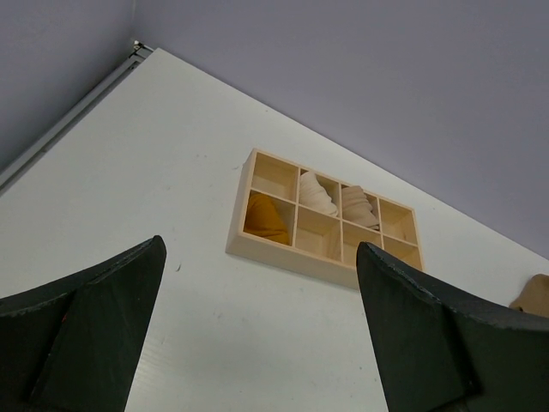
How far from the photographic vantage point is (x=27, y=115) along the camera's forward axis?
0.443 meters

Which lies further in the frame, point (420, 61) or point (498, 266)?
point (498, 266)

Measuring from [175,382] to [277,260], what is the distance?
19.4 cm

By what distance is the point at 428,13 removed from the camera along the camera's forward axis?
482 mm

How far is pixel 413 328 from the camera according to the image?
0.090m

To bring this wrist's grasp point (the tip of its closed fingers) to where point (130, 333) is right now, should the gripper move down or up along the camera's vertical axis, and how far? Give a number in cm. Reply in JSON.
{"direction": "down", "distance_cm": 2.5}

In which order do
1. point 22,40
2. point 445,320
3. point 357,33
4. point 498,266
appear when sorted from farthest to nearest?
point 498,266 > point 357,33 > point 22,40 > point 445,320

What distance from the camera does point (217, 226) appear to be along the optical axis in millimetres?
482

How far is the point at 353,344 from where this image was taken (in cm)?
46.8

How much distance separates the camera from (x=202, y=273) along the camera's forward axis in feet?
1.431

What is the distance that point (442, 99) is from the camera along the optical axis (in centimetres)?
57.1

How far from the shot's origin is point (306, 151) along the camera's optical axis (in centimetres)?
64.4

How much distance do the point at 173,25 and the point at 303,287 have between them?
0.508 metres

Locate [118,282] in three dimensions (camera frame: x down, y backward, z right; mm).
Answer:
(24, -106, -49)

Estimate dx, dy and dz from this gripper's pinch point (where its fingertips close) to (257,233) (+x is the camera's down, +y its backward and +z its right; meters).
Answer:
(0.017, -0.301, -0.015)

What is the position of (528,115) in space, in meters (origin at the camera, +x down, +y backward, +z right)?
(-0.154, -0.553, 0.426)

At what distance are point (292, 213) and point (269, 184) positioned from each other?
0.090 metres

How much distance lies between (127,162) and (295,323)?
325 millimetres

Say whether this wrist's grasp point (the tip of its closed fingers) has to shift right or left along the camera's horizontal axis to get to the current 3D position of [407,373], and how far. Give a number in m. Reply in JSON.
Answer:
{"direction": "right", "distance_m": 0.044}

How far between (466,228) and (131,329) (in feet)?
2.511

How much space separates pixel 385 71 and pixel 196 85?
33.5 cm

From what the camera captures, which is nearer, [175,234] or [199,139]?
[175,234]

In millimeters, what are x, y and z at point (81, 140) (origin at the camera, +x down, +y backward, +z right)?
(-95, -467, -269)

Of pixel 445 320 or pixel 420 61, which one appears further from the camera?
pixel 420 61

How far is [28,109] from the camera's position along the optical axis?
440 mm

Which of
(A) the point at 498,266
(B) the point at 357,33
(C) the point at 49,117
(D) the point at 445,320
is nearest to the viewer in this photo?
(D) the point at 445,320

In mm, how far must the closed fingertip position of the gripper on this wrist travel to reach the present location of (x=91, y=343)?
76
